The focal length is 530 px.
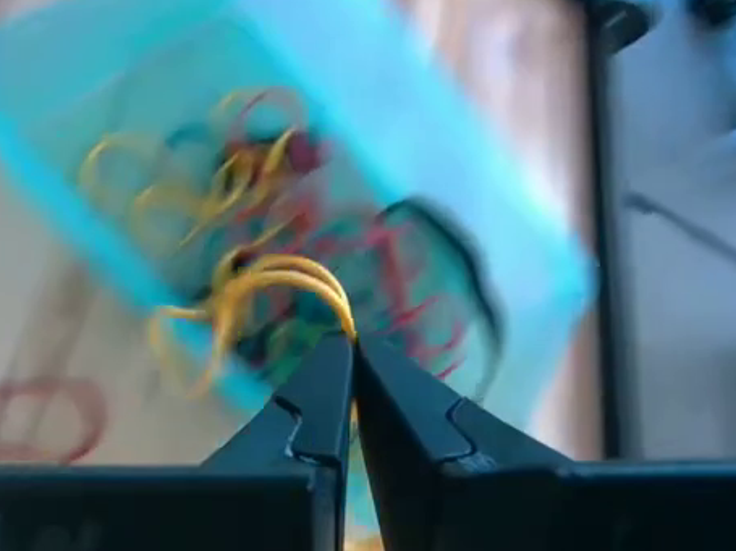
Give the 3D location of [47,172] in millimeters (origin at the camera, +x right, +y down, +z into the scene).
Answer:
(-137, -44, 211)

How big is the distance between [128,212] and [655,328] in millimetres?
2164

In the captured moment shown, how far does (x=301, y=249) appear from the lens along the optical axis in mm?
260

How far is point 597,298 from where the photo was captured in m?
0.41

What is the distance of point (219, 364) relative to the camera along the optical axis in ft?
0.75

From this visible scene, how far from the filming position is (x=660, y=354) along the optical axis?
2023mm

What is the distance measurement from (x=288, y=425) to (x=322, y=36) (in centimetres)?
29.7

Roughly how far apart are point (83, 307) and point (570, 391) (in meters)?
0.31

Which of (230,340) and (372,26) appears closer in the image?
(230,340)

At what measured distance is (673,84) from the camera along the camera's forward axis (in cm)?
260.3

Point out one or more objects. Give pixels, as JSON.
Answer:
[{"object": "yellow rubber band", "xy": [227, 304]}]

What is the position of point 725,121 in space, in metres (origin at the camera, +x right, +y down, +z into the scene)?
(1.792, -0.777, 2.832)

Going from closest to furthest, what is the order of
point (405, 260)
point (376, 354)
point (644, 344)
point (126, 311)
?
1. point (376, 354)
2. point (126, 311)
3. point (405, 260)
4. point (644, 344)

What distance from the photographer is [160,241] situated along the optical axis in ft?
0.76

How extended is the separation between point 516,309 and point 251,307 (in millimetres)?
196

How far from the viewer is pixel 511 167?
39.2 cm

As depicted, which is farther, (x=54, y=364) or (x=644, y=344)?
(x=644, y=344)

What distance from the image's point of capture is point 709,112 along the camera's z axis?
2752mm
